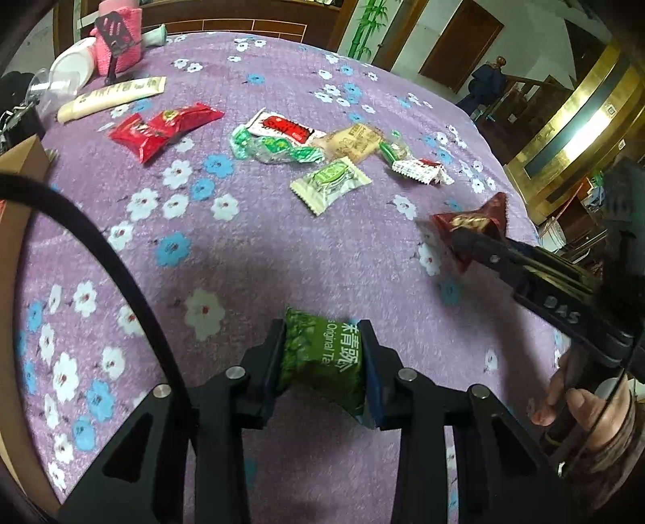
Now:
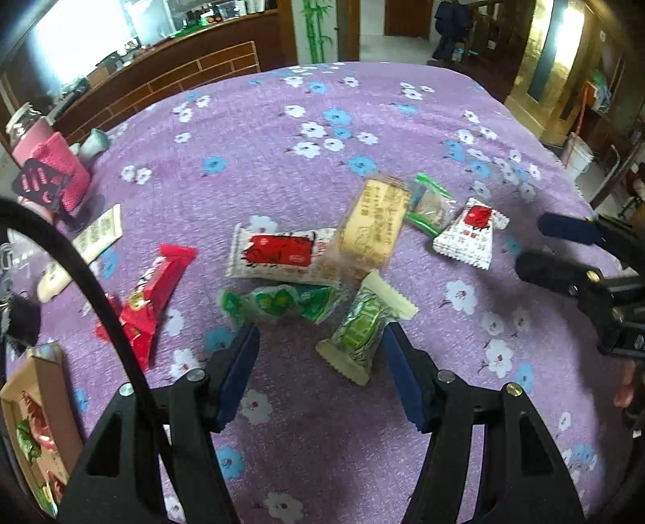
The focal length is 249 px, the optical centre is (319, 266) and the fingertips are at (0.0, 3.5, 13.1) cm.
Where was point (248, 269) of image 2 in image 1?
[261, 129]
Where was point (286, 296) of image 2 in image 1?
[285, 143]
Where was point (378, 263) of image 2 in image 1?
[351, 157]
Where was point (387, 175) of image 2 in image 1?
[373, 126]
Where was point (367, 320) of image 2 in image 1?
[336, 169]
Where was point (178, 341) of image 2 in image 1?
[182, 155]
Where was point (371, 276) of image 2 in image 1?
[345, 158]
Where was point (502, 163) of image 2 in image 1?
[464, 164]
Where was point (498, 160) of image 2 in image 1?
[462, 162]
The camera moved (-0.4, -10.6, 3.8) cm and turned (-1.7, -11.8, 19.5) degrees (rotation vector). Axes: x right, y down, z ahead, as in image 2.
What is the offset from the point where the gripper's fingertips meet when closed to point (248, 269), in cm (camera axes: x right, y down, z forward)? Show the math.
Same point in image 1: (261, 129)
Lens distortion: too large to triangulate
Estimated depth ≈ 15.2 cm
Right of the camera ≈ -4.5 cm
Down from the camera ≈ 0.2 cm
From the fingertips = (right, down, depth) - fingertips = (-4.5, 0.2, 15.2) - (0.0, 3.5, 13.1) = (-4.5, -3.3, 2.1) cm
Between the fingers? no
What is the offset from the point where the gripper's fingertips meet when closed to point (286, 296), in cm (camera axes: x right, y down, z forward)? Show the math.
Same point in image 1: (285, 143)
Lens distortion: too large to triangulate
Estimated depth ≈ 13.3 cm
Right of the camera = (x - centre x) * depth / focal length = (286 - 319) * 13.3 / 249 = -1.8 cm
Down from the camera = (y - centre y) * depth / focal length = (296 - 266) * 13.3 / 249 = 1.6 cm
From the fingertips = (right, down, depth) - fingertips = (-1.8, 1.6, 13.3) - (0.0, 3.5, 13.1) = (-1.8, -1.9, 0.2) cm
Between the fingers? maybe
